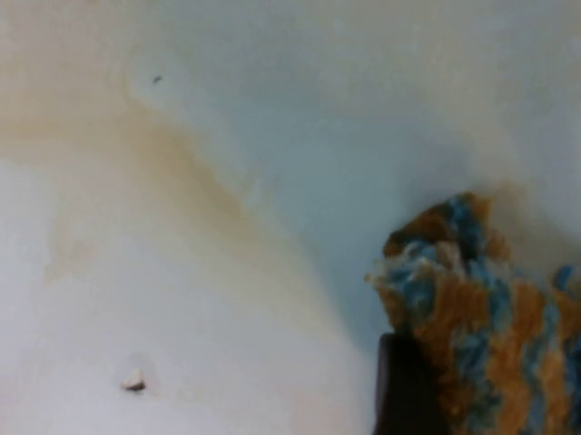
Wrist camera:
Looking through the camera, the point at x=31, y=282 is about 14 cm away.
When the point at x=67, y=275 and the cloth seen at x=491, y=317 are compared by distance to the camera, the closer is the cloth seen at x=491, y=317.
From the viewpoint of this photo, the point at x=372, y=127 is 12 cm away.
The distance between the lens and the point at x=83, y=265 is 14 cm.
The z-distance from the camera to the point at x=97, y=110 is 13 cm.
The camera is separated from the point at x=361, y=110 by 12 cm.
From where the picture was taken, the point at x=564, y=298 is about 12 cm away.
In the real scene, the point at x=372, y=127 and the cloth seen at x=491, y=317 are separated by 5 cm, point to point.
